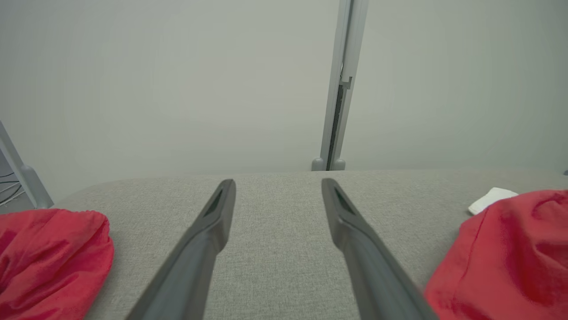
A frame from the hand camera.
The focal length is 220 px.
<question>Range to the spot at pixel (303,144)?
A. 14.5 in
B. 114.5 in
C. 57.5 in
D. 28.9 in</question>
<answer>D</answer>
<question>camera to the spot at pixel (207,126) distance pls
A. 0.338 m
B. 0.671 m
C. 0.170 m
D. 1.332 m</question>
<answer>B</answer>
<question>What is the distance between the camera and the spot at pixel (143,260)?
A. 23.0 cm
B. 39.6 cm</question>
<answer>A</answer>
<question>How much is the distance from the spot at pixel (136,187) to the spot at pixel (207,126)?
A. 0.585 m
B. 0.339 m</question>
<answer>B</answer>
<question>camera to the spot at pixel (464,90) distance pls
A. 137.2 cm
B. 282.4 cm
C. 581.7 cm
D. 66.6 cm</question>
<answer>D</answer>
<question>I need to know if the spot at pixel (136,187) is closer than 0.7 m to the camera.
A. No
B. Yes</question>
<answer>B</answer>
